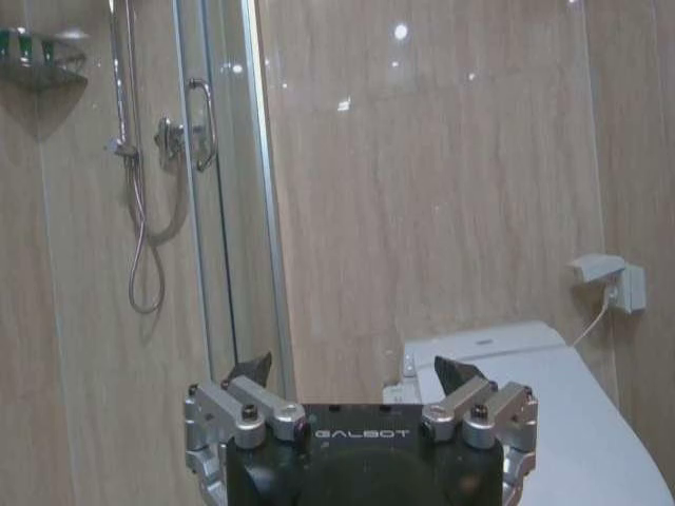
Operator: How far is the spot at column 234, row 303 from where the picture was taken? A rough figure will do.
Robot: 80 centimeters.
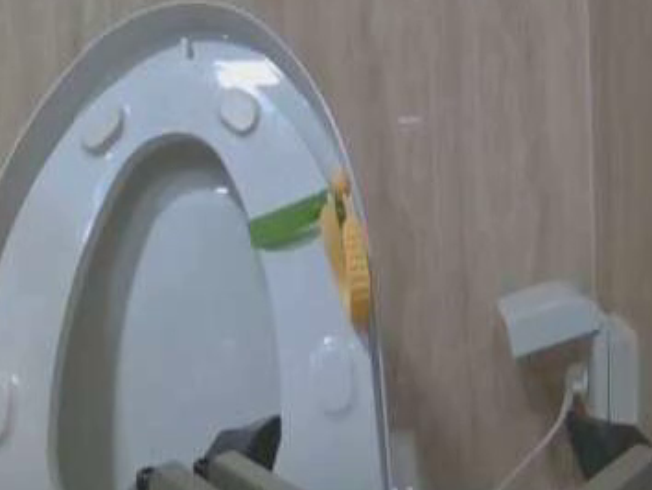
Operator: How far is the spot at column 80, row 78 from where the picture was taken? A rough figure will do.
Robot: 60 centimeters.
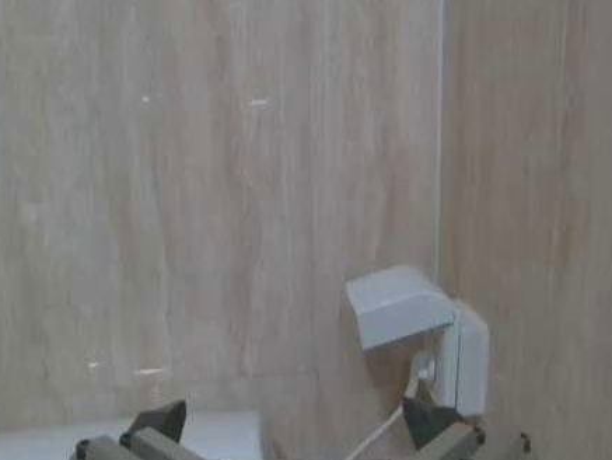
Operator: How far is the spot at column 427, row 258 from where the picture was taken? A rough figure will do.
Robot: 64 centimeters.
